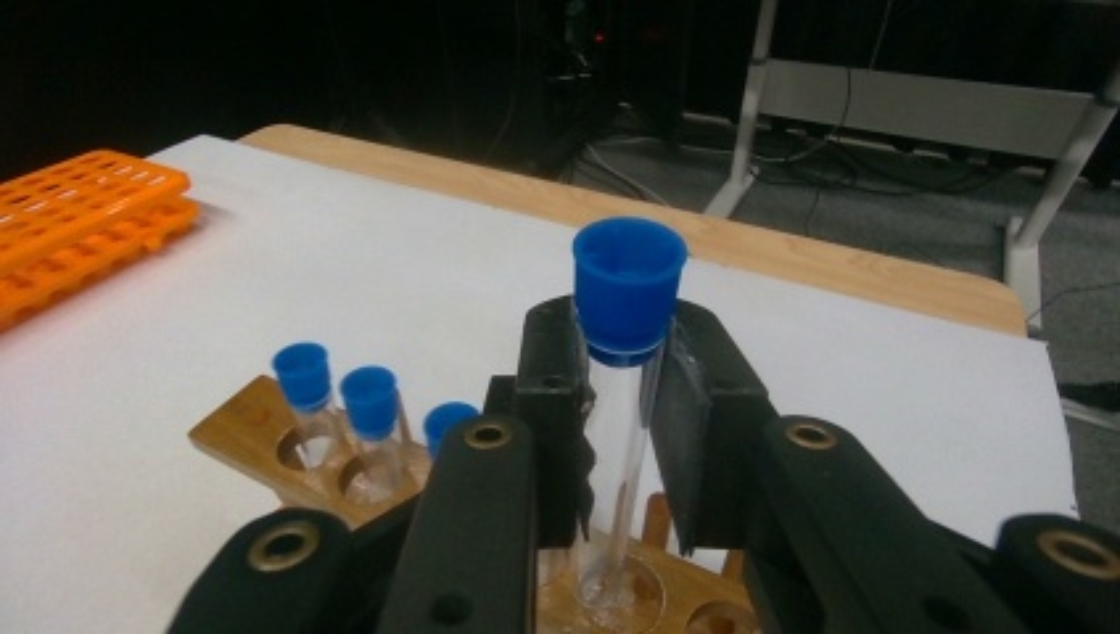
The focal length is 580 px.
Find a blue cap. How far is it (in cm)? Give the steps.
Location: (371, 381)
Edges: (366, 369), (374, 439)
Size in pixels = √((374 − 366)² + (439 − 369)²) = 70 px
True size ≈ 2.1 cm
Distance = focal length × true size ÷ size in pixels = 580 × 2.1 ÷ 70 = 17.4 cm
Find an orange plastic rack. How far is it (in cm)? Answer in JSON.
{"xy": [96, 212], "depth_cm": 41.5}
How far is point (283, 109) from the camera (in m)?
1.486
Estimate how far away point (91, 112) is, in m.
1.071
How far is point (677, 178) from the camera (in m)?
1.815
